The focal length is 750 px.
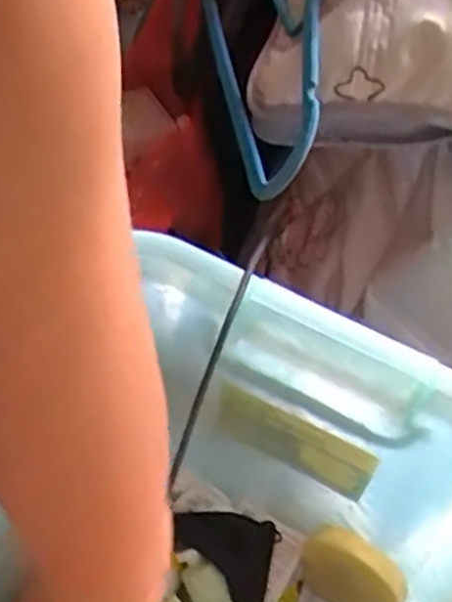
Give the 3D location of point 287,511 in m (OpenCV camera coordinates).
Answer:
(0.052, 0.180, 0.650)

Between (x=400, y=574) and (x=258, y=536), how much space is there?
0.118 metres

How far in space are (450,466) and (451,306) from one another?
211 mm

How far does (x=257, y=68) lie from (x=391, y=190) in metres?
0.238

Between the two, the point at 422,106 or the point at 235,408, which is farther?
the point at 235,408

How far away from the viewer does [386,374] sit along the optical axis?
457 mm

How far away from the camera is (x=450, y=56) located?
1.667 feet

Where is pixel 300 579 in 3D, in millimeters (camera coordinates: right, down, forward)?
(66, 247, 675)

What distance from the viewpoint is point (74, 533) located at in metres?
0.266

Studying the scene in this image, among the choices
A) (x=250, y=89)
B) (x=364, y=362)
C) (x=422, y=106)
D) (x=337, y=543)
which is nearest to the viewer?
(x=364, y=362)

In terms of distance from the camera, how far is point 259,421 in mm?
566

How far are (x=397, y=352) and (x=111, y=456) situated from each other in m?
0.247

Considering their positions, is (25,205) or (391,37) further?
(391,37)

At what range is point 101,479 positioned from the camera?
0.260 m

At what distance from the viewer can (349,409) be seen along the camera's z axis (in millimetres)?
498

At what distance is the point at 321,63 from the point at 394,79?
5.2 cm

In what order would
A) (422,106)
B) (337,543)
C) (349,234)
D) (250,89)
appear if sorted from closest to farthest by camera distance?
(422,106), (250,89), (337,543), (349,234)

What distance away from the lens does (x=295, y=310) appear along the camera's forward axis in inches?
18.50

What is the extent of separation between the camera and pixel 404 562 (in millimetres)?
612

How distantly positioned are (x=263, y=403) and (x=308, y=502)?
0.133 meters

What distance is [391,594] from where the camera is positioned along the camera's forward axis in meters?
0.608

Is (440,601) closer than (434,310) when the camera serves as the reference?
Yes

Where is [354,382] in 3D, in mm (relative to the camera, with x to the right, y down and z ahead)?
(81, 51, 474)
